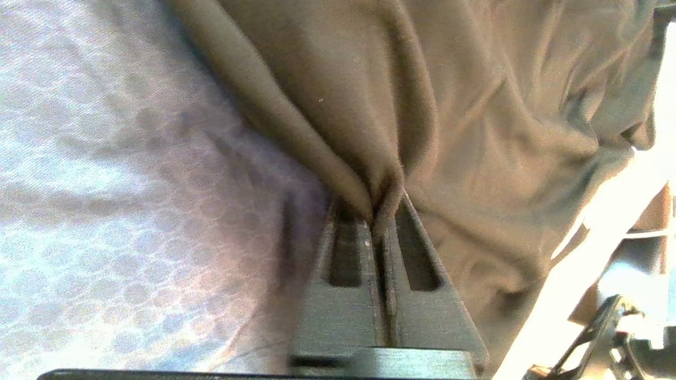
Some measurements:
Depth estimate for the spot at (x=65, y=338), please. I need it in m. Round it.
about 0.09 m

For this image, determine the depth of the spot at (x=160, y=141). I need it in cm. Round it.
about 10 cm

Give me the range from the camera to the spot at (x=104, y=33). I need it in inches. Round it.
about 3 in

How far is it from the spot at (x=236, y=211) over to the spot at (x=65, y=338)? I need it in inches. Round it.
about 2 in

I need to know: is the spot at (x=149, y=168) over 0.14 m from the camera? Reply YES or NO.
NO

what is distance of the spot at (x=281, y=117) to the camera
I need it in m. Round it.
about 0.11 m

